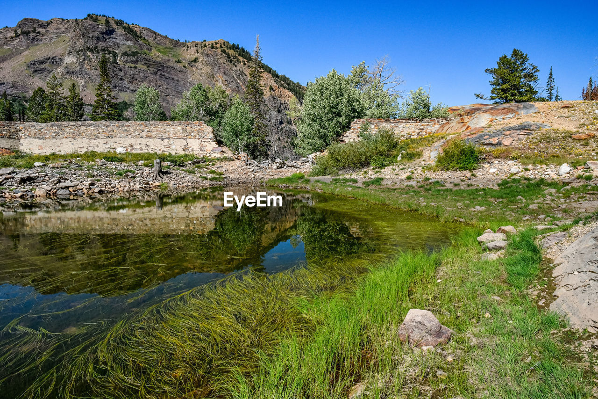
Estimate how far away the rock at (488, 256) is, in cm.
546.9
